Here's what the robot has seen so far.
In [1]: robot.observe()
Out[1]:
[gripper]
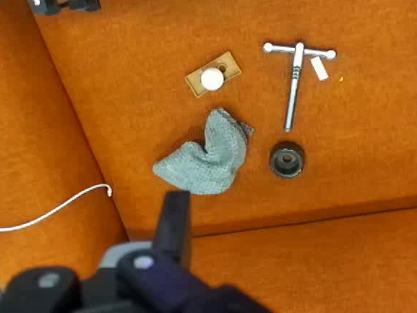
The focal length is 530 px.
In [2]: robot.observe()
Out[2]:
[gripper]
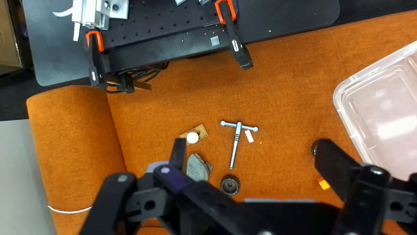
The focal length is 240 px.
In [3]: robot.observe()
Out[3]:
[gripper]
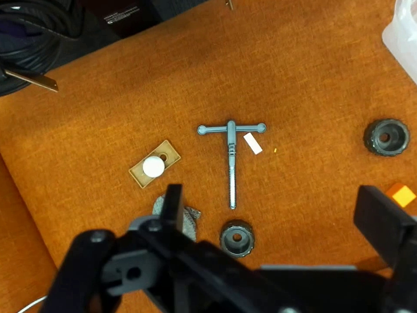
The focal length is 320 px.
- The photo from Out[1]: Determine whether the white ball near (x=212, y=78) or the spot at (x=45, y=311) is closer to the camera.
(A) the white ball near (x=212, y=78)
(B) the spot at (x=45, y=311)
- B
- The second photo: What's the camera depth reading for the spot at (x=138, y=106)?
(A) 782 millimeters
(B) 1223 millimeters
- A
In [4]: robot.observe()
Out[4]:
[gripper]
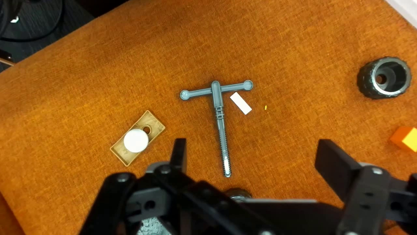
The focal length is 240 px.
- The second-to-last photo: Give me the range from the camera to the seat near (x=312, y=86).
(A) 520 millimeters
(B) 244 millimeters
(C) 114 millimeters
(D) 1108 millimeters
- A
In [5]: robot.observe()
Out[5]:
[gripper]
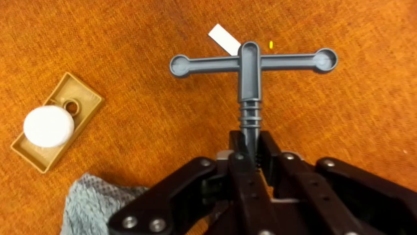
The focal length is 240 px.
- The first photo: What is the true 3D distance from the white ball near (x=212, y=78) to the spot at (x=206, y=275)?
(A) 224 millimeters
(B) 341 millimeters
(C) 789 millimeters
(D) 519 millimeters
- B
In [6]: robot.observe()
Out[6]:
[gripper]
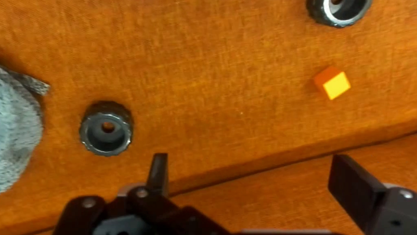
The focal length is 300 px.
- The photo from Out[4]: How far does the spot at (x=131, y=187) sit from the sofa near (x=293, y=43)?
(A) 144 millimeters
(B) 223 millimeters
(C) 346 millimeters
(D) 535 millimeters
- C
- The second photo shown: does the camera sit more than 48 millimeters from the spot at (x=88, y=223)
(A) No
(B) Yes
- B
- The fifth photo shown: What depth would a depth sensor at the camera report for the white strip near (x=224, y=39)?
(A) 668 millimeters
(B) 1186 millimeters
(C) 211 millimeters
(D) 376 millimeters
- C
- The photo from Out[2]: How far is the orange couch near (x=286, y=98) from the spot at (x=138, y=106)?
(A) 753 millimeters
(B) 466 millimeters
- B
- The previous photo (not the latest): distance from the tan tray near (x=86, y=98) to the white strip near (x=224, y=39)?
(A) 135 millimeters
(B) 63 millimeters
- A
